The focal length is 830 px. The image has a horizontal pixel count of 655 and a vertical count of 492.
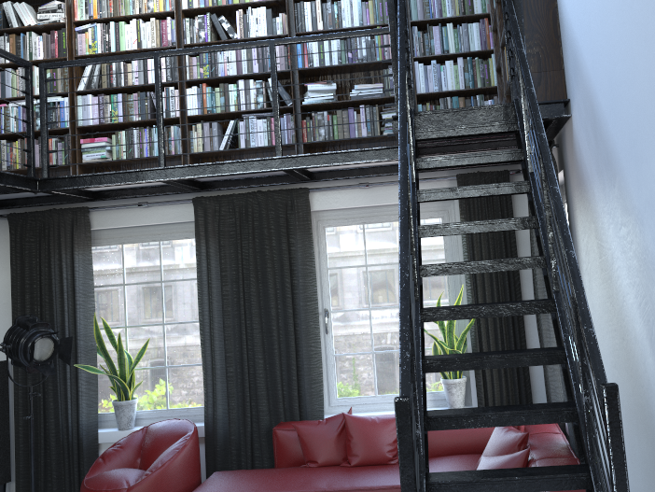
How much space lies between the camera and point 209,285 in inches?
259

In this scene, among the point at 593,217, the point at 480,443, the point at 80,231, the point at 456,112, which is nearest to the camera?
the point at 593,217

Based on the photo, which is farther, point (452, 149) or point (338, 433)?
point (338, 433)

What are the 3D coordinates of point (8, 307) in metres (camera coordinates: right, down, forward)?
(-2.58, 0.49, 6.97)

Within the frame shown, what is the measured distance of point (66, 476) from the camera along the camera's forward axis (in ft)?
22.0

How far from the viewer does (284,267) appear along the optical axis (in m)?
6.48

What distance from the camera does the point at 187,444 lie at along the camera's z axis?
6017 millimetres

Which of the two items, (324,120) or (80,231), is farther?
(80,231)

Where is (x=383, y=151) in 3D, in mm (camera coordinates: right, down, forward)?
(383, -639, 5575)

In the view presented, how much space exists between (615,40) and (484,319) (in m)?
3.53

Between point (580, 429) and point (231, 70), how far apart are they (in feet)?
14.4

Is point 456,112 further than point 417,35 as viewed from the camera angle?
No

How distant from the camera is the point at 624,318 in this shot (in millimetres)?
3387

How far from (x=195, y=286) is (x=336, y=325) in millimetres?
1202

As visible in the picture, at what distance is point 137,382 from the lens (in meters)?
6.94

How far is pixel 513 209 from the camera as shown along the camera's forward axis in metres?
6.34

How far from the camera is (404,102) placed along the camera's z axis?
11.7ft

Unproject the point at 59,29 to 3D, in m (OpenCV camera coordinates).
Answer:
(-2.20, -1.78, 6.80)

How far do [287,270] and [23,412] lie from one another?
2.37 meters

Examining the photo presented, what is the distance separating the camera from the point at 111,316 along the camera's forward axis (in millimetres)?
6985

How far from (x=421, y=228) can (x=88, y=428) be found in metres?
4.06

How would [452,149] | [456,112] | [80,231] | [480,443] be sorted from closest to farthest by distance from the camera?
[456,112]
[452,149]
[480,443]
[80,231]

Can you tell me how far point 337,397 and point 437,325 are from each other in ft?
3.18
